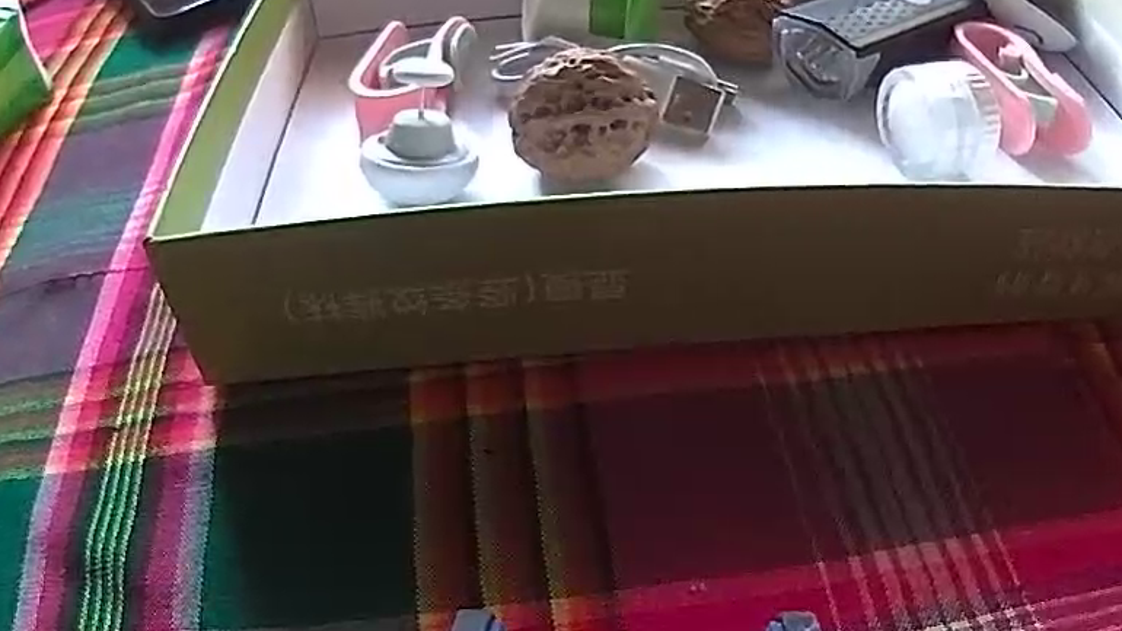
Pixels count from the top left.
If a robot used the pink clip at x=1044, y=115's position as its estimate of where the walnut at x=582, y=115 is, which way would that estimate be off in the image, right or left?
Right
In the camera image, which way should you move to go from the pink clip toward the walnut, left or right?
Left
